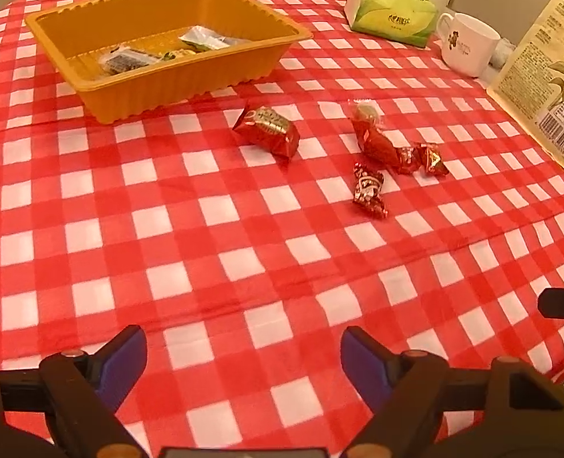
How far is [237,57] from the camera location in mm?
414

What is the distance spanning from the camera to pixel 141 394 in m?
0.238

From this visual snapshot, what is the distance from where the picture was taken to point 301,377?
0.875 ft

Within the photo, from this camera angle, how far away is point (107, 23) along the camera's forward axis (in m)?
0.455

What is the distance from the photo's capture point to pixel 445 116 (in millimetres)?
510

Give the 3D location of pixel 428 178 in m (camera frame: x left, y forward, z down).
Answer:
(-0.152, 0.424, -0.052)

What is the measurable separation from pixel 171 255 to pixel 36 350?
0.394 ft

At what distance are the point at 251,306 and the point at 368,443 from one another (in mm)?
226

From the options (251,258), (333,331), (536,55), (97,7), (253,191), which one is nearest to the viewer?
(333,331)

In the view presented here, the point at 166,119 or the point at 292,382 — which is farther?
the point at 166,119

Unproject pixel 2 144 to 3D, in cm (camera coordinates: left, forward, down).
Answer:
(25.8, 33.0, -7.9)

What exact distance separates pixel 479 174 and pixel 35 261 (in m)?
0.452

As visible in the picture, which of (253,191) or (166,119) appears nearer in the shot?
(253,191)

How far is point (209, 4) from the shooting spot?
52.5cm

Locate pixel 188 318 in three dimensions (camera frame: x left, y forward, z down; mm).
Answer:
(61, 272, 59)

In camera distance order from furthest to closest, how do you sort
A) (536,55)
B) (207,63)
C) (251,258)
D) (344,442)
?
(536,55)
(207,63)
(251,258)
(344,442)

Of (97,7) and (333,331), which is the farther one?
(97,7)

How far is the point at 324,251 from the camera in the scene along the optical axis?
33.4cm

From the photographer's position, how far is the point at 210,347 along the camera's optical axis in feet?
0.873

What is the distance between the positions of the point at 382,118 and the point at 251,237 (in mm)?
242

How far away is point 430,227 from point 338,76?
24.9 cm

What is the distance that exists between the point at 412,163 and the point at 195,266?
0.788 feet

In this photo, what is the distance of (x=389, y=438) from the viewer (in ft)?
0.214
